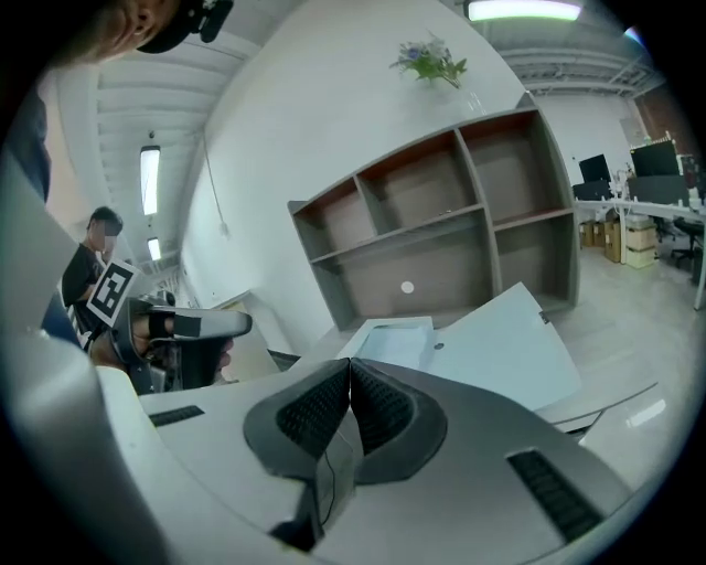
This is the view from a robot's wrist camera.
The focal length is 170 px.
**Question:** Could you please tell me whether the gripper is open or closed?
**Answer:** It looks closed.

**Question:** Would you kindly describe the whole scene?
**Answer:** This is a fisheye view of a bright, office-like room, with dark gripper fingers in the foreground facing a grey shelving unit and a pale, open box-like object. A person stands on the left near a device bearing a black-and-white square marker, and flowers sit on top of the shelving unit. Desks with monitors and some cardboard boxes are visible on the right.

**Question:** Which one is more distant from the lens: point (222,324) or point (387,242)? Answer in a sentence.
**Answer:** Point (387,242) sits farther back.

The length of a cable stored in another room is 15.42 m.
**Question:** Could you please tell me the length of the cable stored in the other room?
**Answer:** 15.42 m

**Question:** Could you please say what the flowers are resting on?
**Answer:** The top of the shelving unit.

